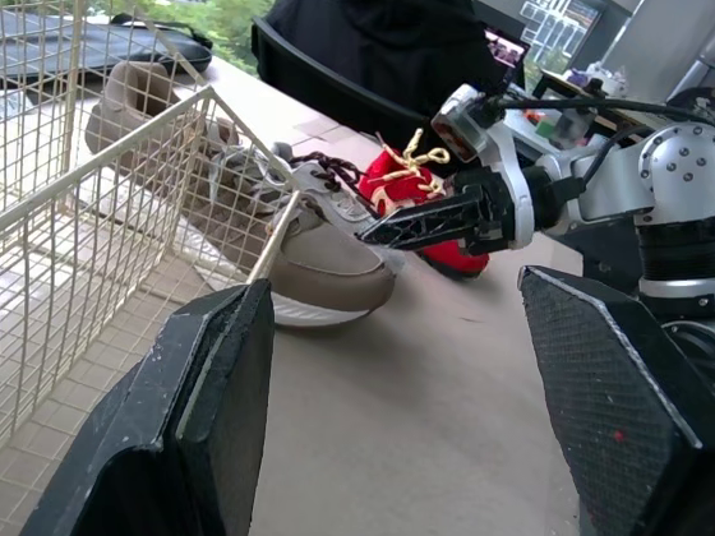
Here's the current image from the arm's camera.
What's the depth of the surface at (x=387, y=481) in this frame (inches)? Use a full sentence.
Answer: The camera is separated from the surface at (x=387, y=481) by 11.1 inches.
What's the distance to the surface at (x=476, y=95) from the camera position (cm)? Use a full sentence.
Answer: The surface at (x=476, y=95) has a depth from the camera of 32.7 centimetres.
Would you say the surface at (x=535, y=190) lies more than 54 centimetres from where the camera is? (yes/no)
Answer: no
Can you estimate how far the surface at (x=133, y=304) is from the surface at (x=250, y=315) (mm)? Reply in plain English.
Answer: Straight-line distance, the surface at (x=250, y=315) to the surface at (x=133, y=304): 252 millimetres.
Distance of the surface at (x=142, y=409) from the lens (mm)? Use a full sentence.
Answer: In this image, the depth of the surface at (x=142, y=409) is roughly 60 millimetres.
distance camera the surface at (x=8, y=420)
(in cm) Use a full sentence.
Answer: From where the picture was taken, the surface at (x=8, y=420) is about 22.1 centimetres away.
